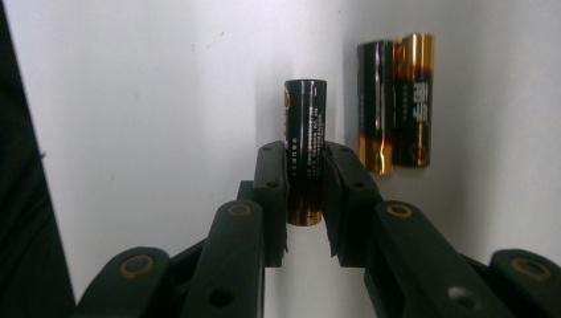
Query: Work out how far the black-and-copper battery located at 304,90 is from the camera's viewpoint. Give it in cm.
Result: 8.8
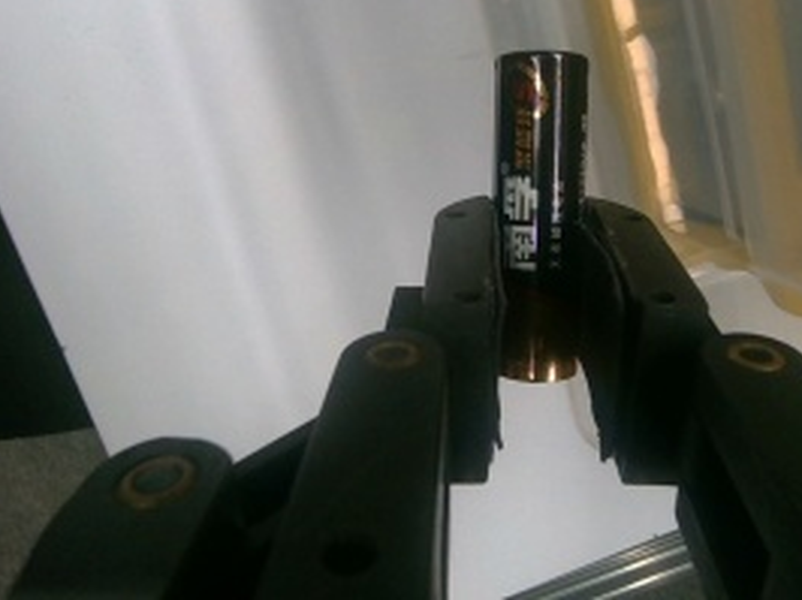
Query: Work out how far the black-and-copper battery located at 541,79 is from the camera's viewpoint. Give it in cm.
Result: 9.7
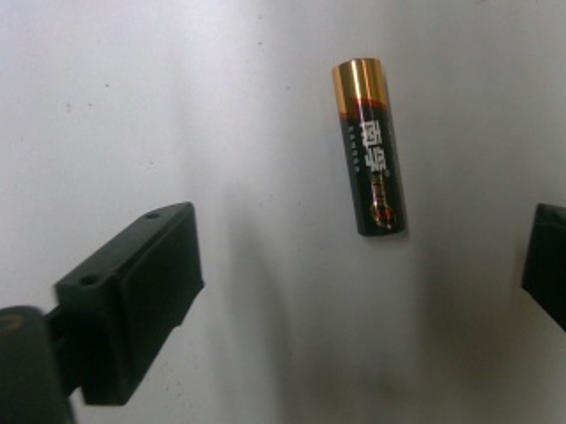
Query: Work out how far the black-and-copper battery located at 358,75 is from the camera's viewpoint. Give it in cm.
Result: 10.4
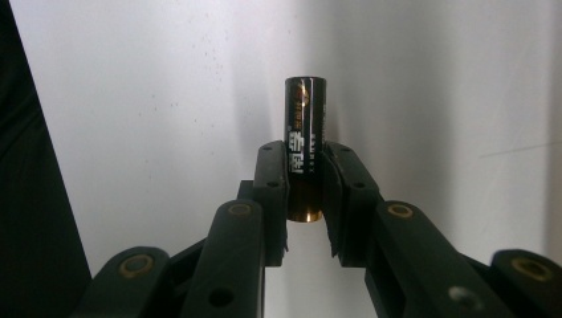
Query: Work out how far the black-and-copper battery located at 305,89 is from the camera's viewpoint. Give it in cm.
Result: 8.7
